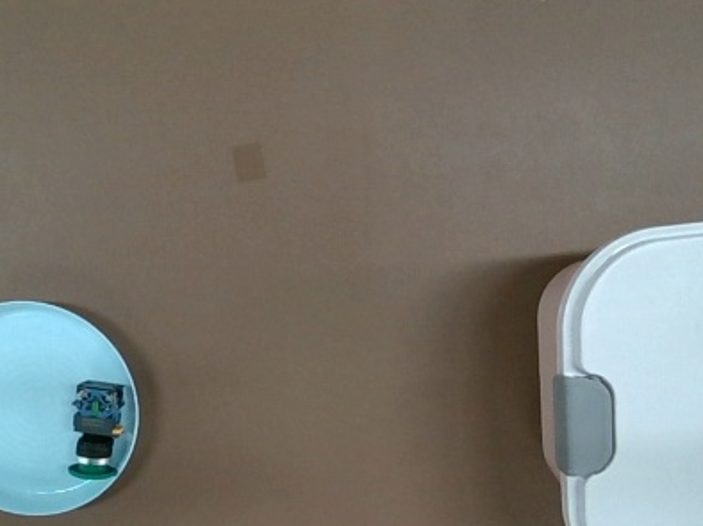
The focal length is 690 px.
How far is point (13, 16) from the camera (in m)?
0.544
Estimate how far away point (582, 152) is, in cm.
55.8
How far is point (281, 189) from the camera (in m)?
0.565
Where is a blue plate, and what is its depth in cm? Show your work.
Position in the image: (2, 375)
Endpoints: (29, 302), (29, 514)
Size in pixels = 514 - 302 = 212 px
True size ~ 18.2 cm
Depth = focal length * true size / size in pixels = 690 * 18.2 / 212 = 59.2 cm
